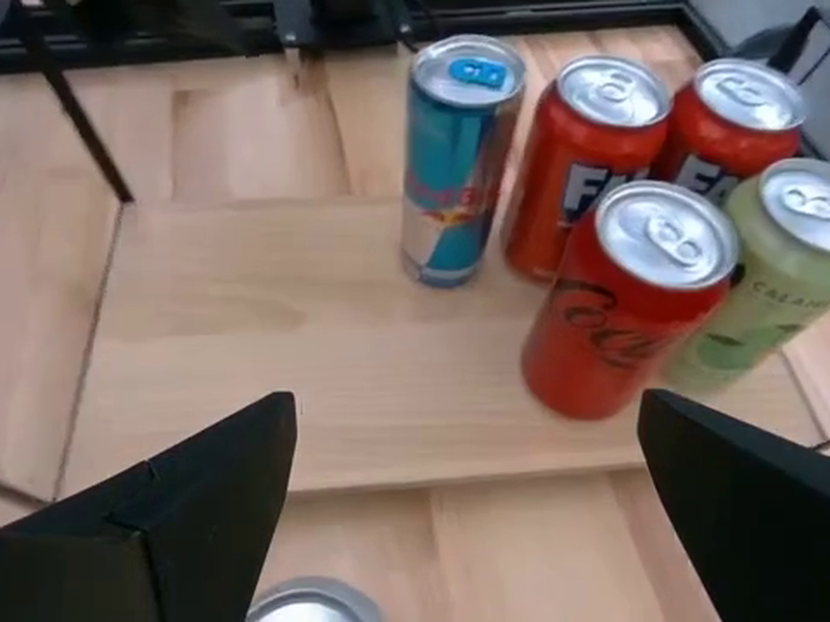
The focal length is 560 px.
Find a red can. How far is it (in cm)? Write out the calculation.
Pixel: (651, 258)
Opposite edges: (567, 249), (674, 345)
Size in the image = √((674 - 567)² + (345 - 249)²) = 144 px
Actual size ≈ 5.9 cm
Depth = focal length · actual size / size in the image = 560 · 5.9 / 144 = 22.9 cm
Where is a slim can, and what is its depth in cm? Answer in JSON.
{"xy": [466, 88], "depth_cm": 24.3}
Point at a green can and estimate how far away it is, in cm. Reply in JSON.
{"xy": [811, 215], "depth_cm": 22.8}
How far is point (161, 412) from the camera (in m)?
0.29
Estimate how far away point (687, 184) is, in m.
0.29
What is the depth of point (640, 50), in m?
0.58
